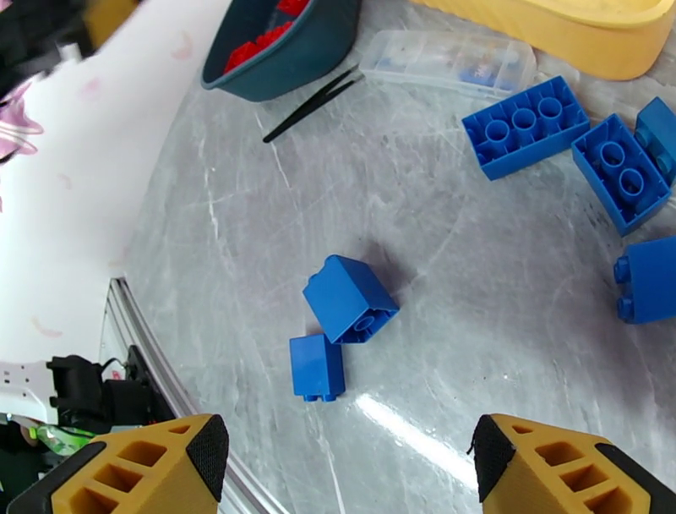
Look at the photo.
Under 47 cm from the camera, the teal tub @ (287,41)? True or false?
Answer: true
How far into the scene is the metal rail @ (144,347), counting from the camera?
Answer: about 41.7 cm
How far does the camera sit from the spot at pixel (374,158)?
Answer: about 23.2 cm
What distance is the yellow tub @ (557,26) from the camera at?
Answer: about 11.8 cm
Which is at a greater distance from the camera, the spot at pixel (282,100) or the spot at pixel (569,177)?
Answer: the spot at pixel (282,100)
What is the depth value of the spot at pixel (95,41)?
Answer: about 15.2 cm
